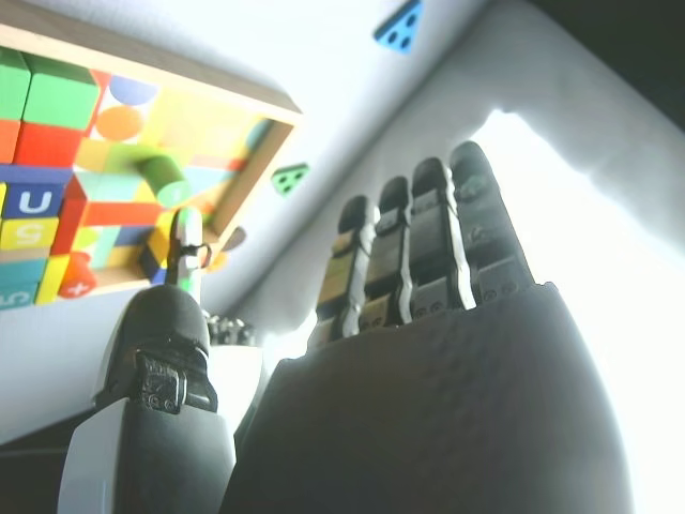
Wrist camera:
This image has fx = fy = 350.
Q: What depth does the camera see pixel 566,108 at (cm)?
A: 50.1 centimetres
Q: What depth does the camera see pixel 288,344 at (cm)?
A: 66.4 centimetres
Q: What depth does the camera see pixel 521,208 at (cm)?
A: 52.9 centimetres
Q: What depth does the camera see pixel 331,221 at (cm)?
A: 63.4 centimetres
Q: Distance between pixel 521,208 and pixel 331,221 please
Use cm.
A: 31.4 centimetres
